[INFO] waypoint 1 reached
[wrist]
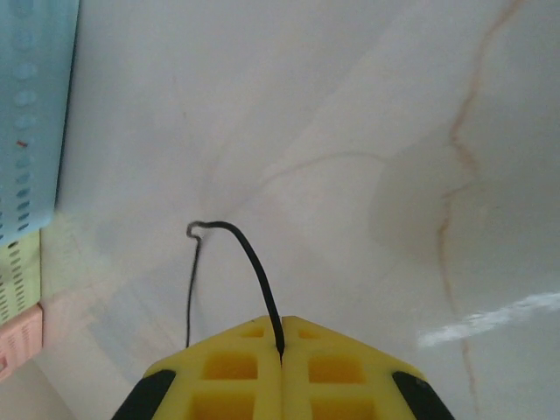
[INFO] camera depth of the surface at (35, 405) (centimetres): 71.3
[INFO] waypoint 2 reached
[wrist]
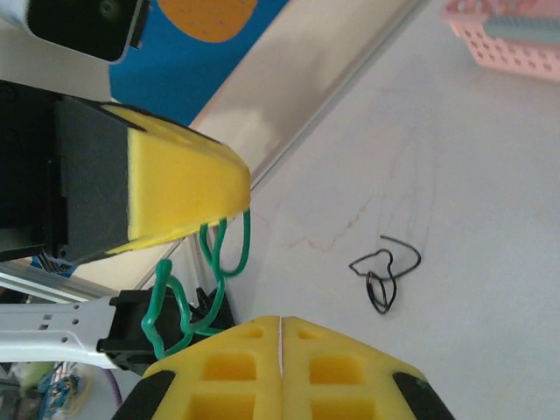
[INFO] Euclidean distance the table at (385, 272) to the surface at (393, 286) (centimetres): 1.8
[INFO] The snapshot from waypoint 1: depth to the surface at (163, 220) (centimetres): 16.6
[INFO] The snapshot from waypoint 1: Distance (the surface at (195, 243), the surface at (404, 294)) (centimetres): 9.4
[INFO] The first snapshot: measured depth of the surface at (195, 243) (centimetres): 15.8
